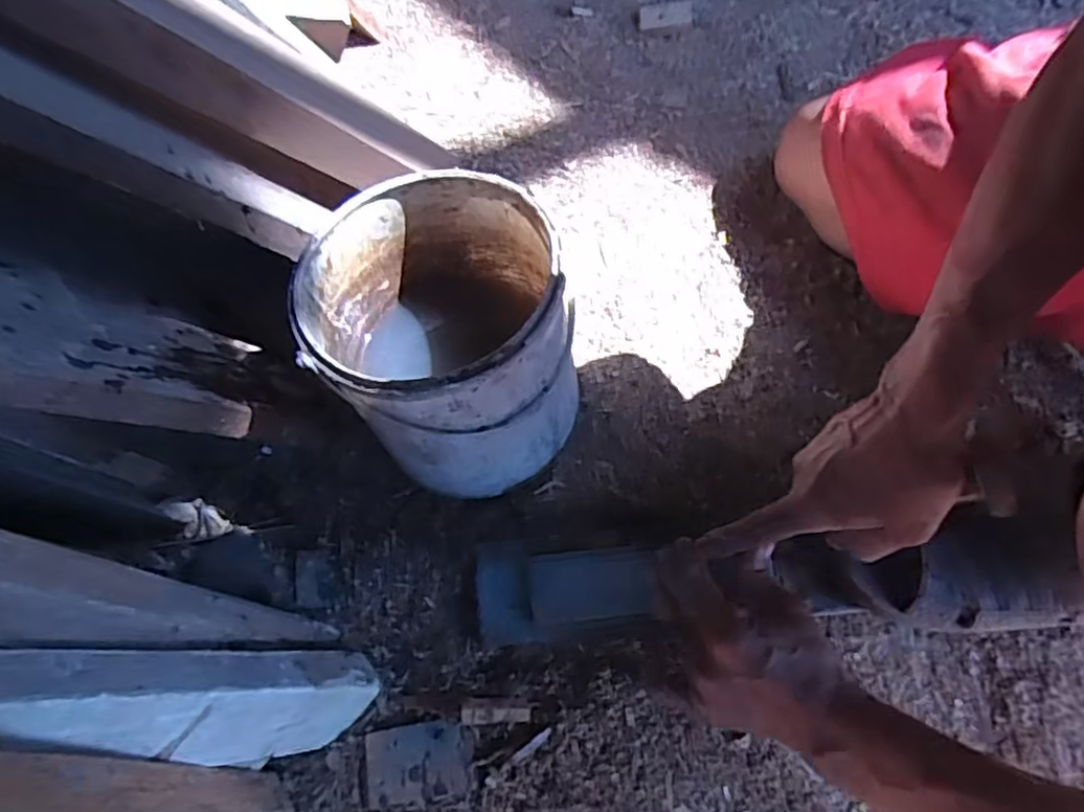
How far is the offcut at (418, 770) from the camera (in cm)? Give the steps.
Edge pixels: (364, 768), (471, 768)
Actual size ≈ 7.7 cm
Apparent size = 471 - 364 = 107 px
Focal length ≈ 710 px
Depth = focal length * actual size / apparent size = 710 * 7.7 / 107 = 51.1 cm
